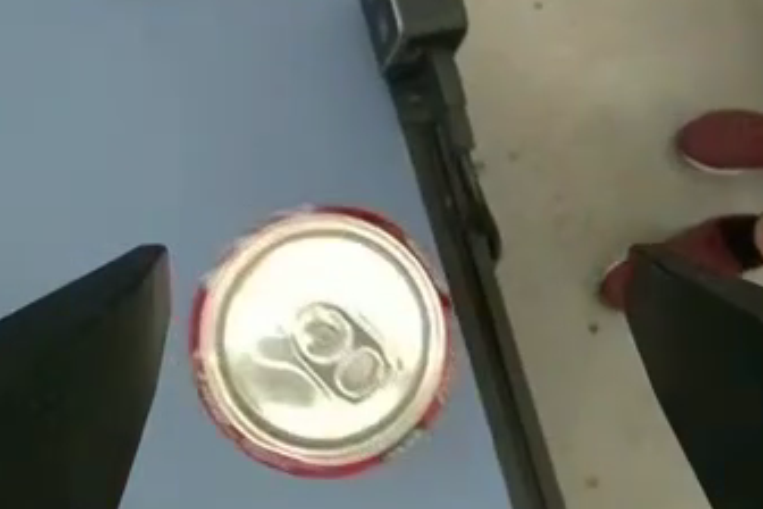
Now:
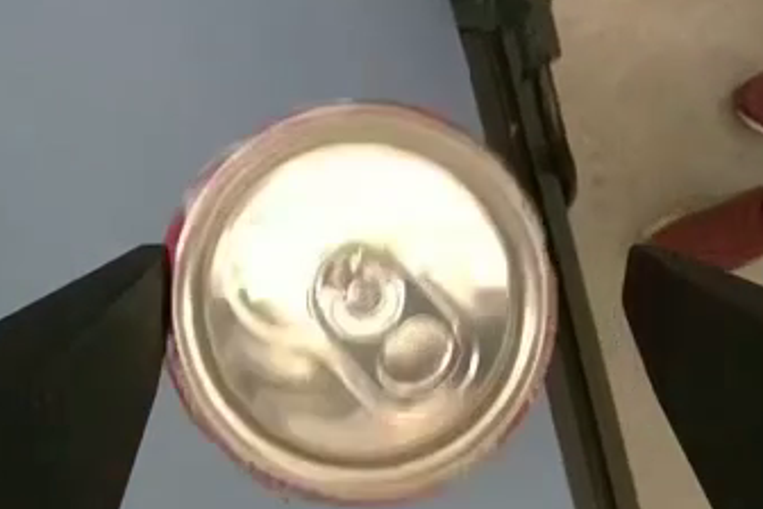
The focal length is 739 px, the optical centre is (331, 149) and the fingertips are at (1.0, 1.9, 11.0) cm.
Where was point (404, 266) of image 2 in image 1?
[351, 315]
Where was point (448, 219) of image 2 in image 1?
[380, 283]
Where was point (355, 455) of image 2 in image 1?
[316, 446]
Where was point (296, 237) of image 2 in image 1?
[280, 298]
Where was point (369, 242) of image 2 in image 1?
[327, 301]
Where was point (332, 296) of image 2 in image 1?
[305, 336]
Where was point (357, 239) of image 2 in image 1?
[320, 299]
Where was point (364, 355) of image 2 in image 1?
[326, 374]
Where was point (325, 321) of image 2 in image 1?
[301, 353]
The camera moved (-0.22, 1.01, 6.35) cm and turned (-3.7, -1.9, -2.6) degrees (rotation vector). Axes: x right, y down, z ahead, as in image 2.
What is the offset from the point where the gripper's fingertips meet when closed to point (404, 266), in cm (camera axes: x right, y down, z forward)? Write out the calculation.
Same point in image 1: (351, 315)
Lens distortion: small
With the camera's turn undone = (351, 315) rotated by (3.7, 1.9, 2.6) degrees = (369, 267)
Shift in x = 369 - 404 = -35 px
Pixels from centre = 369 - 331 = 38 px
Depth = (focal length * move right - pixels from centre * move ahead) / shift = (739 * (-0.22) - 38 * 6.35) / (-35) = (-162.58 - 241.3) / (-35) = -403.88 / (-35) = 11.5 cm
Right of the camera = (x - centre x) * depth / focal length = (404 - 331) * 11.5 / 739 = 1.1 cm
Down from the camera = (y - centre y) * depth / focal length = (266 - 149) * 11.5 / 739 = 1.8 cm
From the fingertips = (right, down, depth) - fingertips = (1.1, 1.8, 11.5) - (1.0, 1.9, 11.0) = (0.1, -0.1, 0.5) cm
Is that point where the fingertips would close? maybe
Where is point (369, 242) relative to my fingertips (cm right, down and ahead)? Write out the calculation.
Same point in image 1: (327, 301)
Lens distortion: small
With the camera's turn undone = (327, 301) rotated by (3.7, 1.9, 2.6) degrees = (346, 252)
Shift in x = 346 - 369 = -23 px
Pixels from centre = 346 - 331 = 15 px
Depth = (focal length * move right - pixels from centre * move ahead) / shift = (739 * (-0.22) - 15 * 6.35) / (-23) = (-162.58 - 95.25) / (-23) = -257.83 / (-23) = 11.2 cm
Right of the camera = (x - centre x) * depth / focal length = (369 - 331) * 11.2 / 739 = 0.6 cm
Down from the camera = (y - centre y) * depth / focal length = (242 - 149) * 11.2 / 739 = 1.4 cm
From the fingertips = (right, down, depth) - fingertips = (0.6, 1.4, 11.2) - (1.0, 1.9, 11.0) = (-0.4, -0.5, 0.2) cm
Is that point where the fingertips would close? yes
